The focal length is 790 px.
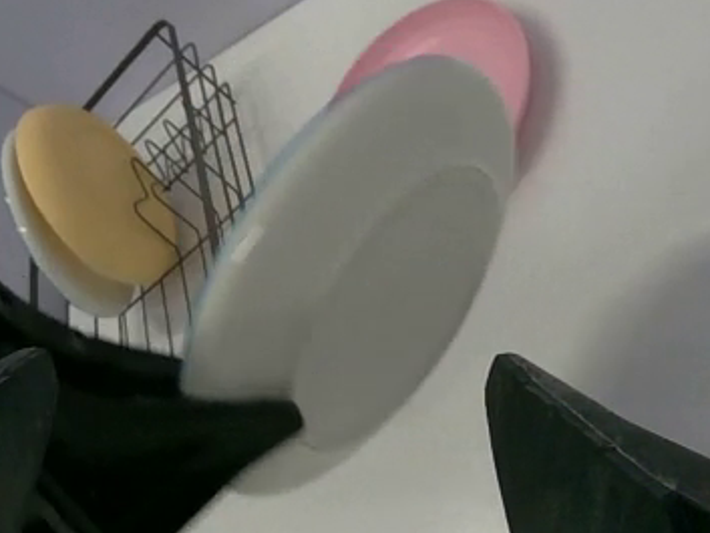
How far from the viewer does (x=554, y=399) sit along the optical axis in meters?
0.12

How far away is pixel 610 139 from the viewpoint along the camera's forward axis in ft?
1.68

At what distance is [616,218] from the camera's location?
49.1 centimetres

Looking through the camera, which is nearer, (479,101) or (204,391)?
(204,391)

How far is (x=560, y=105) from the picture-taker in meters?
0.55

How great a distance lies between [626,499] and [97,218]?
64.3 centimetres

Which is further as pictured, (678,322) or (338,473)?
(338,473)

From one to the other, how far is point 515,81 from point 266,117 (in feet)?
0.97

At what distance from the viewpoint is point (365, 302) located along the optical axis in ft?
0.91

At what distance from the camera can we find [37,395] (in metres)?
0.14

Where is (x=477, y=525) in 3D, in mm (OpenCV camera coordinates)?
(73, 155, 477)

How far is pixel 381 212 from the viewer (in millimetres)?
258

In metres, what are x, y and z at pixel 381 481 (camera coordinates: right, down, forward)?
(0.017, 0.145, 0.534)

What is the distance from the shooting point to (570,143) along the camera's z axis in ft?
1.75

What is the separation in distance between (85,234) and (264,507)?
0.27 metres

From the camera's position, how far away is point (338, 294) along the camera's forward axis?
26.3 cm

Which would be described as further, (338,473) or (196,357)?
(338,473)

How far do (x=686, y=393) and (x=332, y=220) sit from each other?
0.27 meters

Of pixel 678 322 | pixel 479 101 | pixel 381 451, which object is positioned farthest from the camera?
pixel 381 451

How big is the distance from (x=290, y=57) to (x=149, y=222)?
220mm

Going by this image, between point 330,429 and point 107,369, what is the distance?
89mm

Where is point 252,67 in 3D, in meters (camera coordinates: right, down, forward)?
(-0.110, -0.212, 0.838)

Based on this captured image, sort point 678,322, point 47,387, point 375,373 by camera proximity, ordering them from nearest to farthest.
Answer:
point 47,387 < point 375,373 < point 678,322
